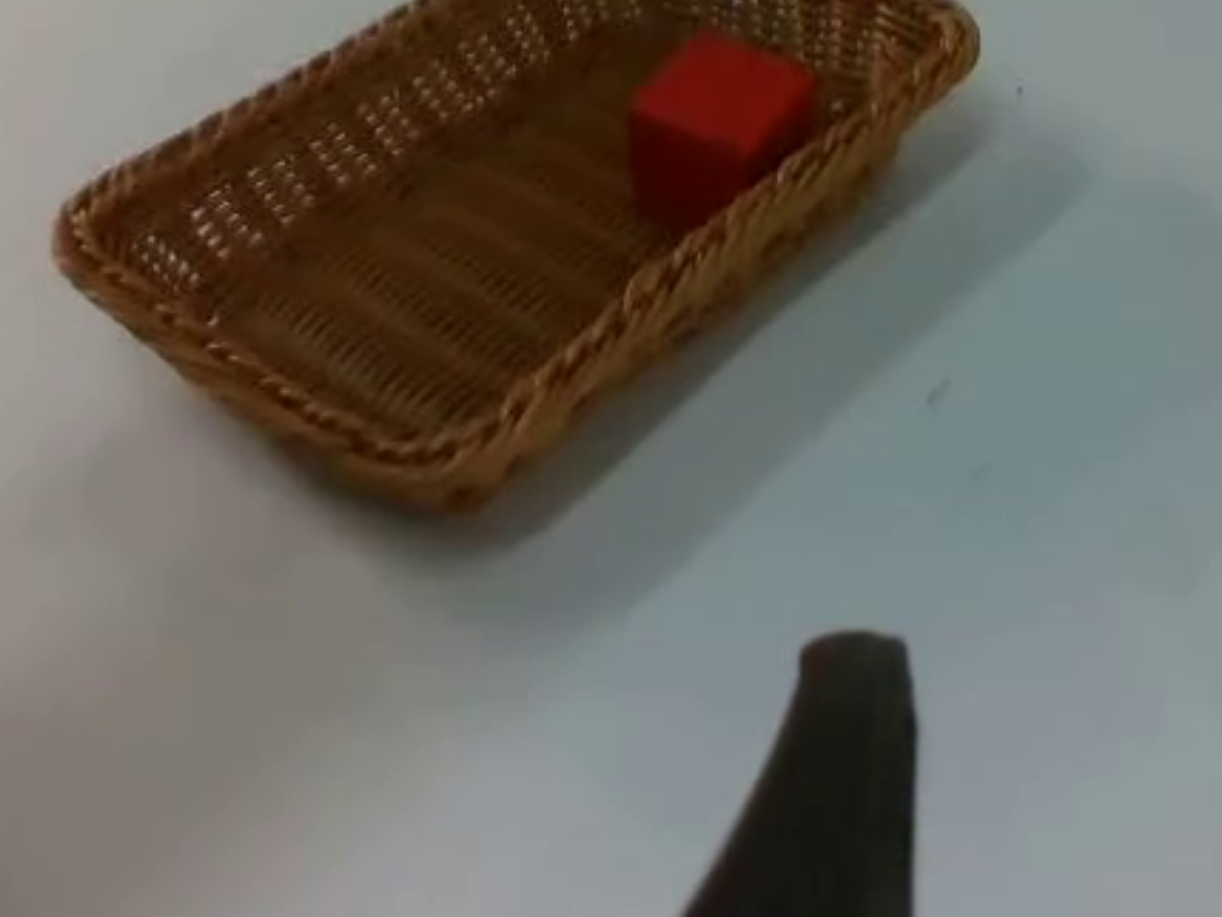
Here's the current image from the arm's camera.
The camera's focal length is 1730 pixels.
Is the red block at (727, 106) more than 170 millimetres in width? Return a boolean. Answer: false
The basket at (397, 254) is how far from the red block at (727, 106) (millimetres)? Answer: 135 millimetres
